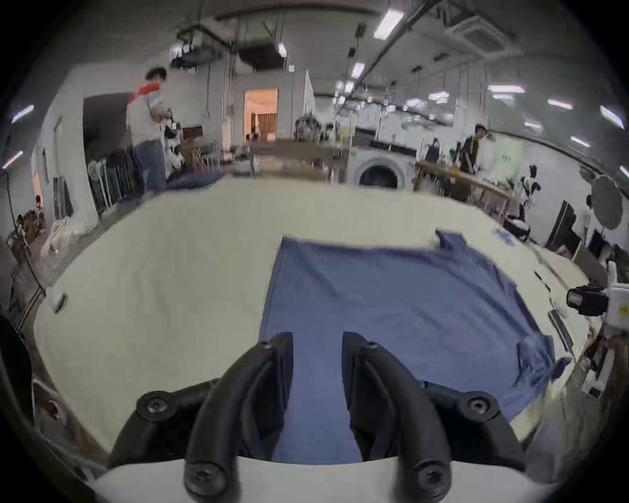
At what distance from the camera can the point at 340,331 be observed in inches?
10.69

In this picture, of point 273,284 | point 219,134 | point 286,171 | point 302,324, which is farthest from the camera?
point 219,134

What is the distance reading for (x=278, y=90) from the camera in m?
4.466

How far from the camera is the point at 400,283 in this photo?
367mm

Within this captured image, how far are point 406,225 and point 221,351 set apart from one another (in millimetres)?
643

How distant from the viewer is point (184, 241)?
40.9cm

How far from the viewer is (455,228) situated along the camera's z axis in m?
0.648

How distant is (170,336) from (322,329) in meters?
0.244

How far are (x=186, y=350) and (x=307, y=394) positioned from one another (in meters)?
0.181

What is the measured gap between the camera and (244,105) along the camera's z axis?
467.8 cm

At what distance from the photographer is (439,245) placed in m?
0.493

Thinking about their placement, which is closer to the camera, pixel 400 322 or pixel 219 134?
pixel 400 322

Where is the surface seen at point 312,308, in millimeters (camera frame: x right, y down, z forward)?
(-4, 95, 301)

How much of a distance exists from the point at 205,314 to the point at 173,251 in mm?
225

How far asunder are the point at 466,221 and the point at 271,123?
21.266 ft

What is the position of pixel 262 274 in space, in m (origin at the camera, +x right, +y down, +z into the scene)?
(-0.102, 0.044, 0.352)

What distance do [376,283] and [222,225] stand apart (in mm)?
435

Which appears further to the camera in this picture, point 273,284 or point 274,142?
point 274,142

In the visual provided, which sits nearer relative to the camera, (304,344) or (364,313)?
(304,344)

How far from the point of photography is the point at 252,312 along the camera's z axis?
281mm

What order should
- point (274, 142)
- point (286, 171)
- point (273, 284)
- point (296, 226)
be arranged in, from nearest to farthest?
point (273, 284) → point (296, 226) → point (274, 142) → point (286, 171)

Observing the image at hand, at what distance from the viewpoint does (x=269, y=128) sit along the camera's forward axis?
5281mm

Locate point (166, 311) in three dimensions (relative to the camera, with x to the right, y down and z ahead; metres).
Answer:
(-0.255, 0.104, 0.246)
